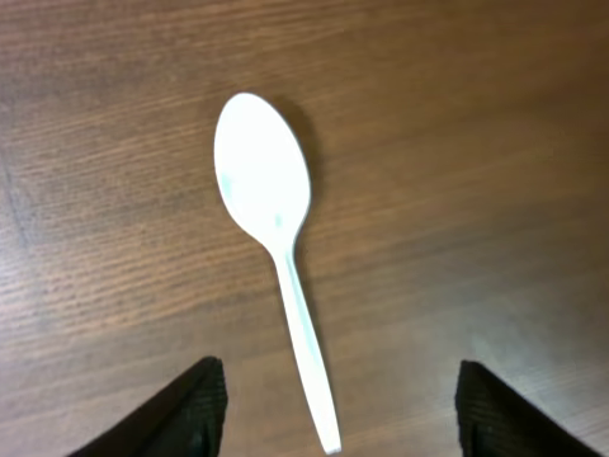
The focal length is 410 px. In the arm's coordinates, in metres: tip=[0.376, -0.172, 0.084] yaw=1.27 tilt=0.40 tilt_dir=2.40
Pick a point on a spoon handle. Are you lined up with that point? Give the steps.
Spoon handle: at (300, 324)
Where the gripper would land: (303, 288)
Gap right in the picture: about -0.001 m
Gap up in the picture: about -0.016 m
Picture right, in the arm's axes = (cos(yaw), sin(yaw)) = (cos(1.27), sin(1.27)) = (0.296, 0.955)
Picture up, in the arm's axes = (-sin(yaw), cos(yaw)) = (-0.955, 0.296)
Move = gap right * picture right + gap up * picture up = -0.001 * (0.296, 0.955) + (-0.016) * (-0.955, 0.296) = (0.015, -0.006) m
Target = tip + move = (0.376, -0.172) + (0.015, -0.006) = (0.391, -0.178) m
Length of the move = sqrt(0.015^2 + (-0.006)^2) = 0.016 m
Lined up (within 0.02 m)? 0.016 < 0.02, so yes
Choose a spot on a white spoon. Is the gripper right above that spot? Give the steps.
White spoon: at (263, 179)
Where the gripper would land: (303, 288)
Gap right in the picture: about -0.017 m
Gap up in the picture: about 0.049 m
Picture right, in the arm's axes = (cos(yaw), sin(yaw)) = (cos(1.27), sin(1.27)) = (0.296, 0.955)
Picture up, in the arm's axes = (-sin(yaw), cos(yaw)) = (-0.955, 0.296)
Move = gap right * picture right + gap up * picture up = -0.017 * (0.296, 0.955) + 0.049 * (-0.955, 0.296) = (-0.052, -0.002) m
Target = tip + move = (0.376, -0.172) + (-0.052, -0.002) = (0.324, -0.174) m
Length of the move = sqrt((-0.052)^2 + (-0.002)^2) = 0.052 m
Lined up (within 0.02 m)? 0.052 >= 0.02, so no
